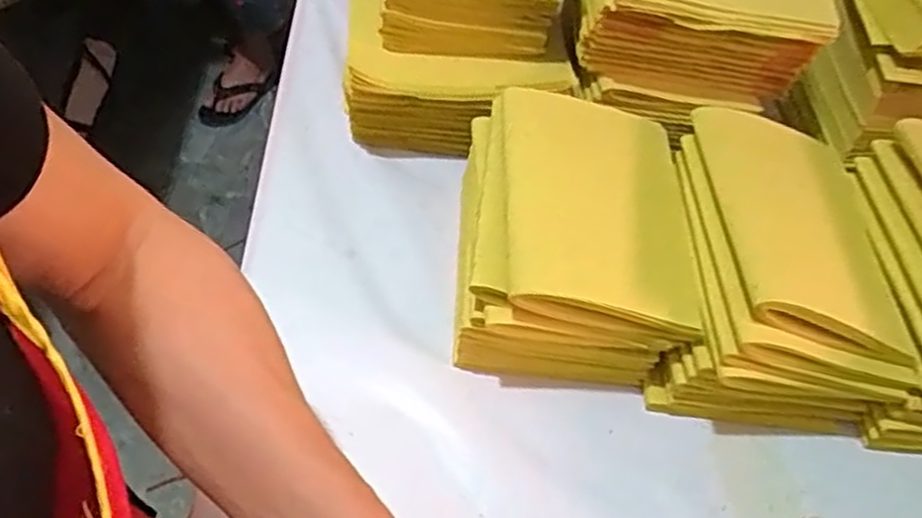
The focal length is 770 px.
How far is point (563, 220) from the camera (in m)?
0.44
